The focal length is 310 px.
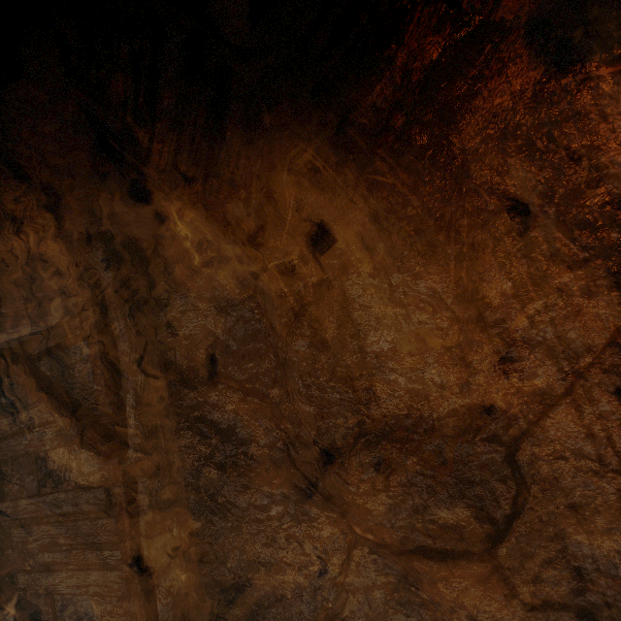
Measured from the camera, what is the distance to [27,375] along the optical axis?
309cm

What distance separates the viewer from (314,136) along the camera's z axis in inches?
74.3

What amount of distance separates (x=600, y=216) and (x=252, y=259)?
7.89 ft

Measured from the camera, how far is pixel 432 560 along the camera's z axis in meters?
2.48

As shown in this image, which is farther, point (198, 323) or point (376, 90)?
point (198, 323)

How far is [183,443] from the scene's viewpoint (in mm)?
3361

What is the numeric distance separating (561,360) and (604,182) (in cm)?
121

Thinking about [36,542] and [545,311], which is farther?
[36,542]

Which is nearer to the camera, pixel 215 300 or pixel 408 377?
pixel 408 377

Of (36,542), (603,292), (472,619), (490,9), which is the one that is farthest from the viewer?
(36,542)

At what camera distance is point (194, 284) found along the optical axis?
10.6ft

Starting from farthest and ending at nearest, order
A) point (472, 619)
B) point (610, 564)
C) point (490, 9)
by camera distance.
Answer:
point (472, 619)
point (610, 564)
point (490, 9)

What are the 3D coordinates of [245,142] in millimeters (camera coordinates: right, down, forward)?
(-400, -1028, 1896)

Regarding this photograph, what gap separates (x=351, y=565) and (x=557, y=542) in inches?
67.1

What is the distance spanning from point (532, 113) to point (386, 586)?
158 inches

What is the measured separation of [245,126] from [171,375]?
250 centimetres

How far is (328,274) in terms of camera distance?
2488 millimetres

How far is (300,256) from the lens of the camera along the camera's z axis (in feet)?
7.70

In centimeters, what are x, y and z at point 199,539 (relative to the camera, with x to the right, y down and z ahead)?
(-116, 239, 323)

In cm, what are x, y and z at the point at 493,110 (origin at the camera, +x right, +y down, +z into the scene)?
(115, -126, 195)

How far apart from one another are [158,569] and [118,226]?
2.81 m

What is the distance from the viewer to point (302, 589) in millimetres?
2986

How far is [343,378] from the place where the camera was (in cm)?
248
